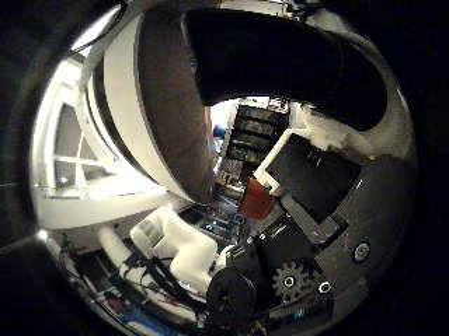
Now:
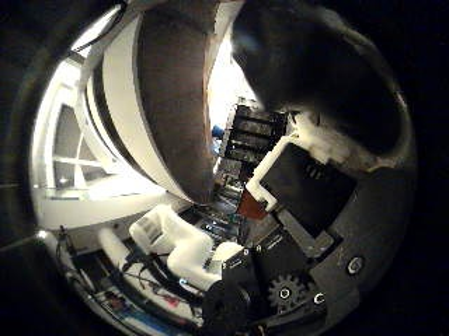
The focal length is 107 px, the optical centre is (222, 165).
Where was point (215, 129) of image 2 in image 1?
[216, 129]
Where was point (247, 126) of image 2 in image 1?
[248, 126]
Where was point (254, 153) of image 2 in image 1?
[256, 153]
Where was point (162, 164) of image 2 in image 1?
[162, 163]
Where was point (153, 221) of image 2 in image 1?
[154, 225]
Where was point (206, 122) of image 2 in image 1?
[208, 122]
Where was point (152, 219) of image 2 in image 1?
[153, 222]
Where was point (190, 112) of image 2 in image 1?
[191, 112]
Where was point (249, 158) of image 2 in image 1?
[250, 158]
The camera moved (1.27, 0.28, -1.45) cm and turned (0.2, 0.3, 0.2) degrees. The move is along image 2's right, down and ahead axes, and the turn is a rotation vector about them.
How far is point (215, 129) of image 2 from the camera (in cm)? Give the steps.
In image 1: (216, 129)
Lens distortion: small
Without the rotation = (216, 129) rotated by (-0.2, -0.3, -0.2) degrees = (215, 129)
Disparity in x = 215 − 215 = 0 px, too small to triangulate
Depth by eye ≈ 384.6 cm
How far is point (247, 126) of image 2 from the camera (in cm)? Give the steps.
In image 1: (248, 126)
Lens distortion: small
Without the rotation = (248, 126) rotated by (-0.2, -0.3, -0.2) degrees = (247, 126)
Disparity in x = 247 − 247 = 0 px, too small to triangulate
Depth by eye ≈ 350.6 cm
